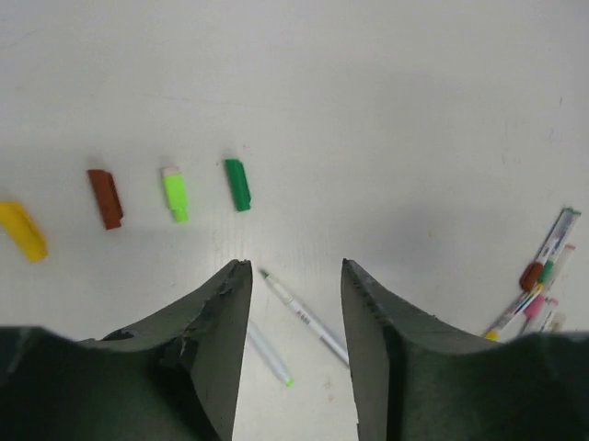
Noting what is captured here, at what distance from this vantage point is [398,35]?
1.205 feet

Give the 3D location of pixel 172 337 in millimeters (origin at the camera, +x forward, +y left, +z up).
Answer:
(70, 24, -22)

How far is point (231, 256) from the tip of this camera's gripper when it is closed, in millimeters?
146

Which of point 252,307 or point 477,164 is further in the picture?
point 477,164

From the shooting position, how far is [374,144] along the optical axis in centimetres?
34.9

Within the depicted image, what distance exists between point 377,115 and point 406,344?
1.053ft

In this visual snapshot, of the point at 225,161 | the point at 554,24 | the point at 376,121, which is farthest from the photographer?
the point at 554,24

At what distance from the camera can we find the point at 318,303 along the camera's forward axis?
317 millimetres

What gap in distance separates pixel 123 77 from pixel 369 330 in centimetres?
25.5

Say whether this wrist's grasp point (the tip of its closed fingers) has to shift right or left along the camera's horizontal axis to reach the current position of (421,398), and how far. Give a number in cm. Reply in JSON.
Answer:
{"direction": "right", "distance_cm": 2.0}

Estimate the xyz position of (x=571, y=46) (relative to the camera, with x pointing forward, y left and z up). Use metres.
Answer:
(0.499, -0.387, 0.249)

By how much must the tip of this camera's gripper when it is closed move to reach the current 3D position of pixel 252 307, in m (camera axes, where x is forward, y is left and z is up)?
(0.142, 0.034, -0.049)

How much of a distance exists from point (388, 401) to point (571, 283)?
1.773 feet

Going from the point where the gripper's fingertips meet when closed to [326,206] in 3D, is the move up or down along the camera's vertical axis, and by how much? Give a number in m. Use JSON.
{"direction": "up", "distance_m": 0.034}

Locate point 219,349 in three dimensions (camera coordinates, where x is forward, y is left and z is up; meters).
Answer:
(0.094, 0.020, -0.033)

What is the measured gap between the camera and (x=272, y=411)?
11.64 inches

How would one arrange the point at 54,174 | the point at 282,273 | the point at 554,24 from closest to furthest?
the point at 54,174
the point at 282,273
the point at 554,24

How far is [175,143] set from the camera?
27.0 cm

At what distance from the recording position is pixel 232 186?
0.929ft

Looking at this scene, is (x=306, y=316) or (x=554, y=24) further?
(x=554, y=24)

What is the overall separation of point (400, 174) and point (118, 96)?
25.8cm

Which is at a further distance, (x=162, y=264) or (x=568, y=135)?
(x=568, y=135)

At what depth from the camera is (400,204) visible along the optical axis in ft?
1.180

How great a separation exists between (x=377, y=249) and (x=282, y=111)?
0.155m

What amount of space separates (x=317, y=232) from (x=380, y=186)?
83 millimetres

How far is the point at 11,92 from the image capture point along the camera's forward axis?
0.229m

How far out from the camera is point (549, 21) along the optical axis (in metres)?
0.480
